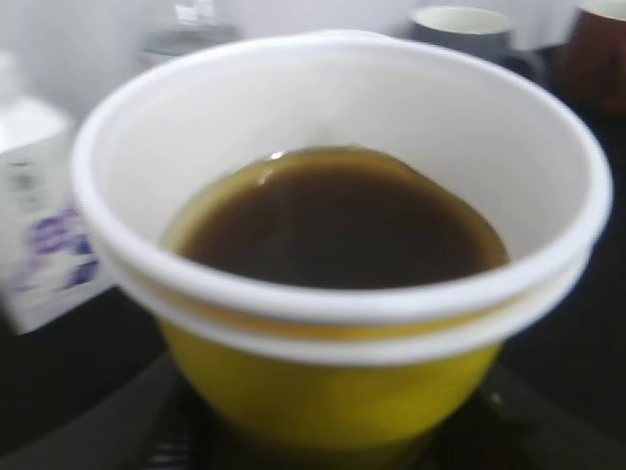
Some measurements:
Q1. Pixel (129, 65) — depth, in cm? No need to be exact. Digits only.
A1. 32

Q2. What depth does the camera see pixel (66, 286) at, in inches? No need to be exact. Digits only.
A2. 9

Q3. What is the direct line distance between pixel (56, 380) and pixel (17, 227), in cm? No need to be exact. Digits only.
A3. 7

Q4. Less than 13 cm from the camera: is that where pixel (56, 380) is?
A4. Nope.

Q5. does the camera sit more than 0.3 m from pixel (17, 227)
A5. Nope.

